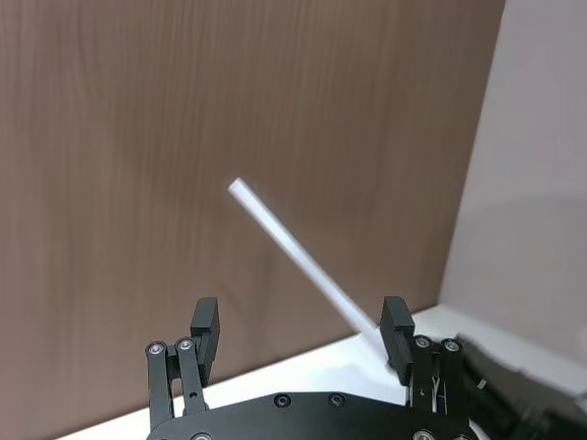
From the lens, the point at x=340, y=111 is about 48.7 cm away.
Of the point at x=468, y=87 and the point at x=34, y=425, the one sitting further away is the point at x=468, y=87.
Of the point at x=145, y=222 and the point at x=340, y=120, the one in front from the camera's view is the point at x=145, y=222.
The distance separating the point at x=34, y=425 and the point at x=139, y=290 is roughly 13.9 cm.
The camera is separated from the point at x=227, y=217 by 40.6 cm.
From the look of it, the point at x=139, y=290 is 35.9 cm from the camera.
In the real scene, the point at x=227, y=217 and the point at x=340, y=111 are separated by 19.6 cm, point to point.
